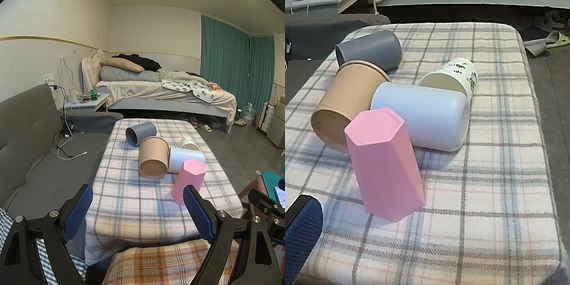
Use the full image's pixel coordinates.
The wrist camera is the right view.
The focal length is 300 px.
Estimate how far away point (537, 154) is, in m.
0.339
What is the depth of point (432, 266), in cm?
23.9
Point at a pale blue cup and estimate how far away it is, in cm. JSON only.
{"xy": [421, 115], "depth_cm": 32.2}
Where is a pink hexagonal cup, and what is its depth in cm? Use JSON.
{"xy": [383, 164], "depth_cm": 24.4}
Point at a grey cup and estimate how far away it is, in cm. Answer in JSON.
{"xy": [368, 52], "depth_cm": 47.1}
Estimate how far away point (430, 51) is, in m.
0.579
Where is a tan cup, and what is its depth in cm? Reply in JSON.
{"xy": [346, 103], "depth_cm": 32.7}
